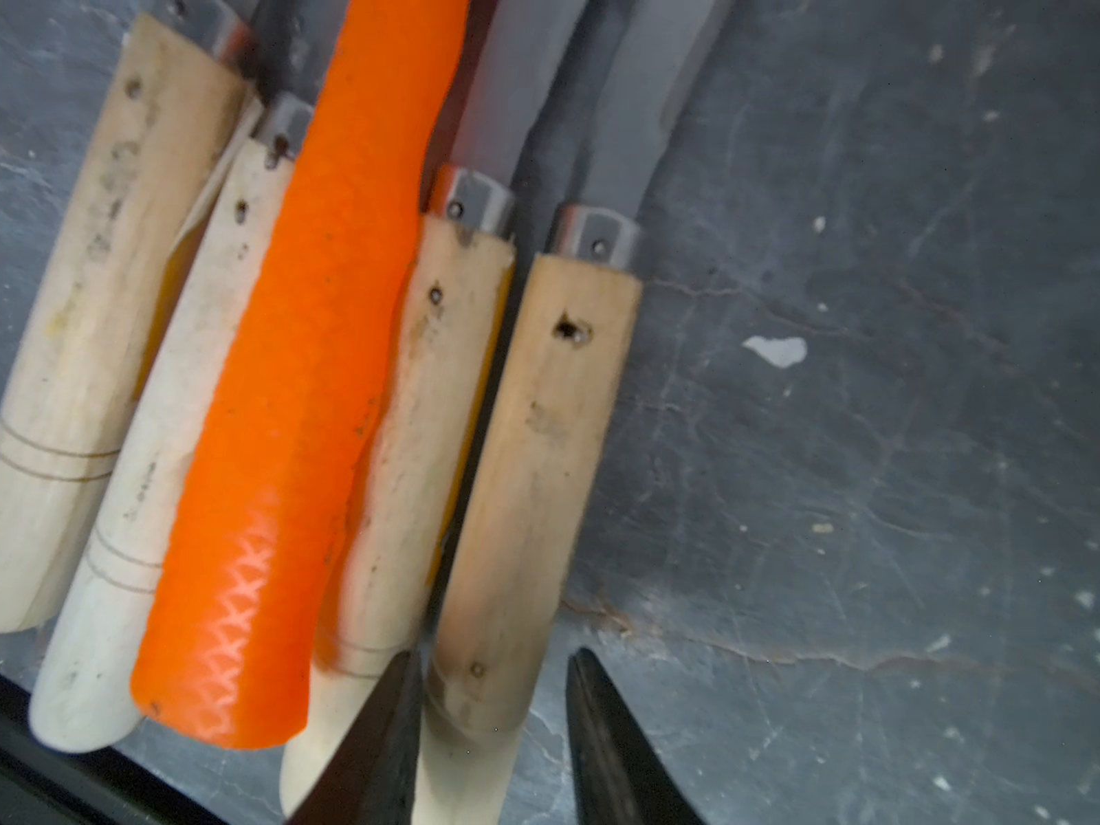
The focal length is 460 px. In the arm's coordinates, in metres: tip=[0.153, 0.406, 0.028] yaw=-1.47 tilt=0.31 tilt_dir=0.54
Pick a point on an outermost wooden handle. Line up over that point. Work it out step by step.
Outermost wooden handle: at (533, 465)
Spot straight below the gripper: (498, 675)
Offset right in the picture ≈ 0.007 m
Offset up in the picture ≈ 0.045 m
Picture right, in the arm's axes = (cos(yaw), sin(yaw)) = (cos(-1.47), sin(-1.47)) = (0.101, -0.995)
Picture up, in the arm's axes = (-sin(yaw), cos(yaw)) = (0.995, 0.101)
Move = offset right · picture right + offset up · picture up = 0.007 · (0.101, -0.995) + 0.045 · (0.995, 0.101) = (0.045, -0.002) m
Target = tip + move = (0.153, 0.406) + (0.045, -0.002) = (0.198, 0.404) m
Length of the move = √(0.045² + (-0.002)²) = 0.045 m
Already lined up (within 0.02 m)? 0.045 ≥ 0.02, so no
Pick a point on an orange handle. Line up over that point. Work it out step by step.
Orange handle: at (306, 400)
Spot straight below the gripper: (498, 675)
Offset right in the picture ≈ -0.030 m
Offset up in the picture ≈ 0.055 m
Picture right, in the arm's axes = (cos(yaw), sin(yaw)) = (cos(-1.47), sin(-1.47)) = (0.101, -0.995)
Picture up, in the arm's axes = (-sin(yaw), cos(yaw)) = (0.995, 0.101)
Move = offset right · picture right + offset up · picture up = -0.030 · (0.101, -0.995) + 0.055 · (0.995, 0.101) = (0.052, 0.035) m
Target = tip + move = (0.153, 0.406) + (0.052, 0.035) = (0.205, 0.441) m
Length of the move = √(0.052² + 0.035²) = 0.063 m
Already lined up (within 0.02 m)? 0.063 ≥ 0.02, so no
